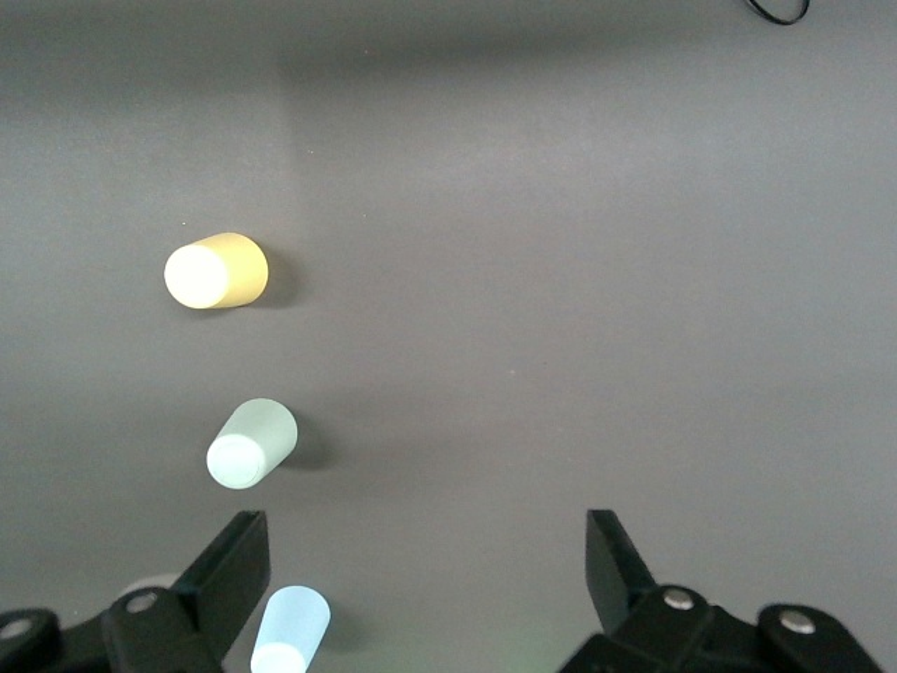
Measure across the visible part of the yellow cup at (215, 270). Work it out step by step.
True size: about 9.9 cm
Edge pixels: (164, 270), (266, 270)
Size in pixels = 266 - 164 = 102 px
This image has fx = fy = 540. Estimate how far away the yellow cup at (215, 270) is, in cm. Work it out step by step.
Distance = focal length * true size / size in pixels = 540 * 9.9 / 102 = 52.4 cm
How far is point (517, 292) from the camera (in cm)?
57.2
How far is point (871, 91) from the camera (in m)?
0.543
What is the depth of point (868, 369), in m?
0.601
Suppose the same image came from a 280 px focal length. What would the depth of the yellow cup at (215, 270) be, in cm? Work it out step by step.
Distance = focal length * true size / size in pixels = 280 * 9.9 / 102 = 27.2 cm
